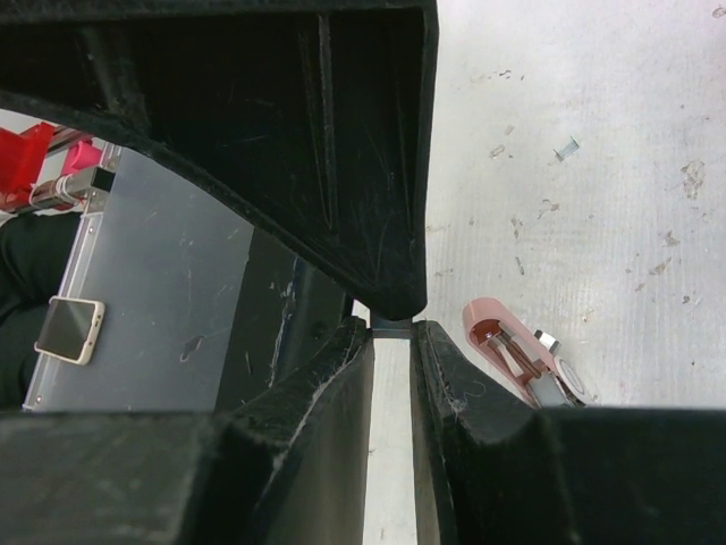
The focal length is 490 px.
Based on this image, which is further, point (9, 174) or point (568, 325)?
point (9, 174)

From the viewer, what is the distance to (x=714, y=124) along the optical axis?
24.6cm

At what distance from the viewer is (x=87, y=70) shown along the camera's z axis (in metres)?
0.087

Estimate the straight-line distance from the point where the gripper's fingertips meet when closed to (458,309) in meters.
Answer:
0.177

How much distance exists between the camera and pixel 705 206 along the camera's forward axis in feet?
0.783

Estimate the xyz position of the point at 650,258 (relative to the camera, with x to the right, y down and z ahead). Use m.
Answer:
(0.153, -0.008, 0.250)

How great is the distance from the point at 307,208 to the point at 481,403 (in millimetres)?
61

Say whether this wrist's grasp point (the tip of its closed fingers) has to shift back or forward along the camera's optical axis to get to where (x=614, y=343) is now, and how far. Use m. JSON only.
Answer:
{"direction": "forward", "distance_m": 0.101}

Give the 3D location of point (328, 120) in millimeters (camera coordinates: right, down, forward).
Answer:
(-7, -34, 110)

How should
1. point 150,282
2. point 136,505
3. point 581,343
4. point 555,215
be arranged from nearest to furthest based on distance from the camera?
point 136,505 → point 581,343 → point 555,215 → point 150,282

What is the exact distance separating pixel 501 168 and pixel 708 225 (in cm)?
12.9

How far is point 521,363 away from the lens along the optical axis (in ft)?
0.810

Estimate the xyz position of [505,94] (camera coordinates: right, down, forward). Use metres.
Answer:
(0.101, -0.125, 0.340)

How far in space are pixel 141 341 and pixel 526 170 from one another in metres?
0.458

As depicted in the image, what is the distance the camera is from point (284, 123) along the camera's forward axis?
0.355 feet

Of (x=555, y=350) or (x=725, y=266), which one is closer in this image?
(x=725, y=266)

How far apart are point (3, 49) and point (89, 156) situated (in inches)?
33.20

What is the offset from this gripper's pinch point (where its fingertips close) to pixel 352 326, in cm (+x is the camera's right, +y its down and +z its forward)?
(-1.1, -0.4, -1.6)

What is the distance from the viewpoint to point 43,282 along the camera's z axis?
886 mm

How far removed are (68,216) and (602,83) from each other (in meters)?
0.882

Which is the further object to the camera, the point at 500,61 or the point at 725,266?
the point at 500,61

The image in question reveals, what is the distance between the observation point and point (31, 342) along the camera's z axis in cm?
83.0

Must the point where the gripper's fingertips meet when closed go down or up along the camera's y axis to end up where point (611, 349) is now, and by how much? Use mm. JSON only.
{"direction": "down", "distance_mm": 22}

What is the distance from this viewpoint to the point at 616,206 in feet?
0.882

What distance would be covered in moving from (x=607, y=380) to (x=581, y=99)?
17.5 centimetres

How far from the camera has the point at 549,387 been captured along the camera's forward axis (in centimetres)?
24.6

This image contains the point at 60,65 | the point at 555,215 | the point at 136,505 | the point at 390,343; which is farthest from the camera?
the point at 390,343
